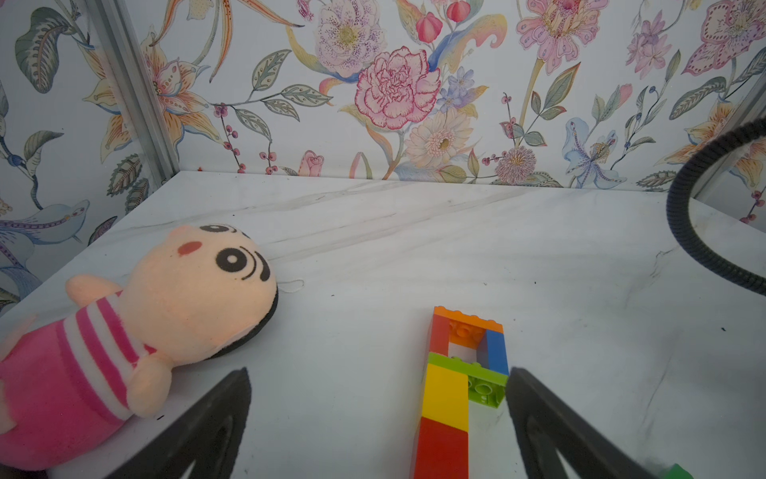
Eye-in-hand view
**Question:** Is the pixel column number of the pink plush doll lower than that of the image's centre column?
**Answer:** yes

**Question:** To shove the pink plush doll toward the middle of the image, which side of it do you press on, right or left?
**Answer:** left

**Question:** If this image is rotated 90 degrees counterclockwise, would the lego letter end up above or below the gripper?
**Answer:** above

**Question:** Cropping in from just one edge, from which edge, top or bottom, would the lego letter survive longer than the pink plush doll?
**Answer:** top

